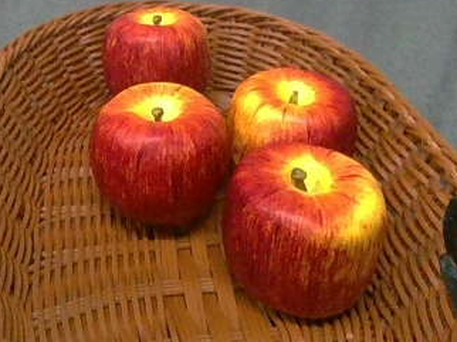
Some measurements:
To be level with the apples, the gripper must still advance thirteen centimetres.
